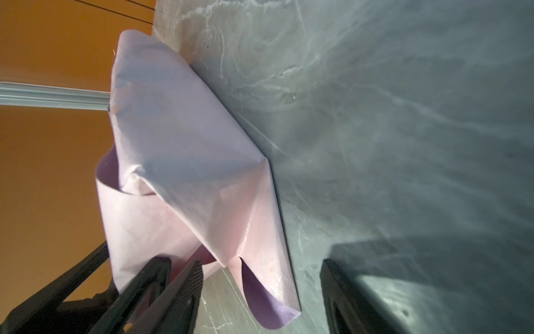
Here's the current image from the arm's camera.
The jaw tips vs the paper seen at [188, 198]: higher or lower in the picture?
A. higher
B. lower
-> B.
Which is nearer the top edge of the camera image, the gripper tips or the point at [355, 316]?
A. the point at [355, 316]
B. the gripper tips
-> B.
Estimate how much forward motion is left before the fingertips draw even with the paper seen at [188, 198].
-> 1.1 cm
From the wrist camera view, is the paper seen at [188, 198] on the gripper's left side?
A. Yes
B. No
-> A.
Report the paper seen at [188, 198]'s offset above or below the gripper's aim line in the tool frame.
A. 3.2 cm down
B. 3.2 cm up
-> B.
